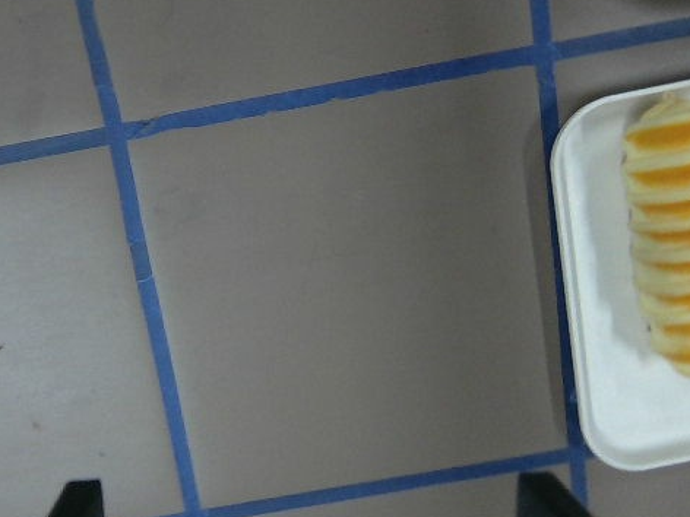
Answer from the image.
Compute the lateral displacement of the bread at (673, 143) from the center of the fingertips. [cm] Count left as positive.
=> -19.7
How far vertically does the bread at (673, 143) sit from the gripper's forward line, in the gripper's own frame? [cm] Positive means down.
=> -8.9
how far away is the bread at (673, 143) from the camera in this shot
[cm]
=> 34.1
